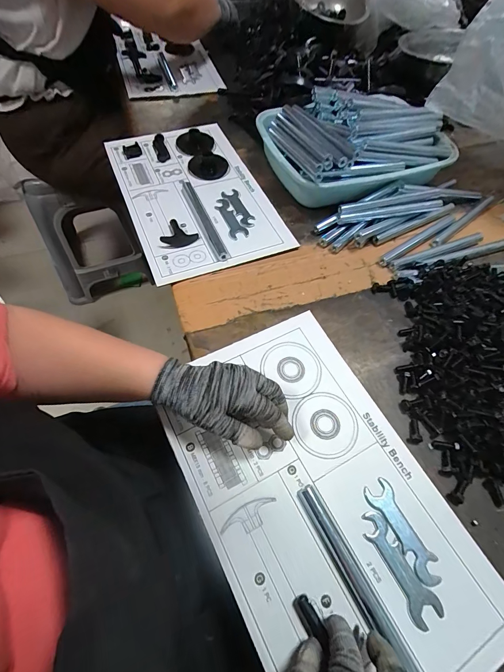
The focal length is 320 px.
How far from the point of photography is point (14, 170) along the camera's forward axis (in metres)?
1.851

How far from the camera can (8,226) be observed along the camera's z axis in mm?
1580

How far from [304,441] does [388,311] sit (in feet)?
0.735

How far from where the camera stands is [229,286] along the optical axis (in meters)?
0.452

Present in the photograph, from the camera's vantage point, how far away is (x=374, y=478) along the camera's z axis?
0.336m

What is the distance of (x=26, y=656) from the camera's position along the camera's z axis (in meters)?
0.150

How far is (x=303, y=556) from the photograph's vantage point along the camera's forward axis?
300mm

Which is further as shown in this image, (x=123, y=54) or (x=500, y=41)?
(x=123, y=54)

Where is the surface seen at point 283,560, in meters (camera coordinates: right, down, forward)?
(0.029, 0.206, 0.297)

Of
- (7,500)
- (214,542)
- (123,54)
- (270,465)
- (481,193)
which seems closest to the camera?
(7,500)

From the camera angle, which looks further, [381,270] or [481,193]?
[481,193]

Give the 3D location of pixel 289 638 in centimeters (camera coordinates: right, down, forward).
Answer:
(3.1, 25.2, 26.9)

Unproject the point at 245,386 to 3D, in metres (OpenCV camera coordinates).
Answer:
(-0.006, 0.048, 0.310)

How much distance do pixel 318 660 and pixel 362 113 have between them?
68.9cm

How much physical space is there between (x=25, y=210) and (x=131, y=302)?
85.9 centimetres

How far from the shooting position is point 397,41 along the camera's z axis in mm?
815

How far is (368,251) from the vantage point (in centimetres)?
51.2

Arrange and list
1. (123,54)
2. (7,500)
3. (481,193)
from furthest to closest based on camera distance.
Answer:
(123,54) → (481,193) → (7,500)

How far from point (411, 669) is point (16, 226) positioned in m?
1.985

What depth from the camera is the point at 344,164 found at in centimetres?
49.4

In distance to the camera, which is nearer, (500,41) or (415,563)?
(415,563)

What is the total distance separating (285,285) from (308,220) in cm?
14.3

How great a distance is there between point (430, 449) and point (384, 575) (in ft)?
0.451
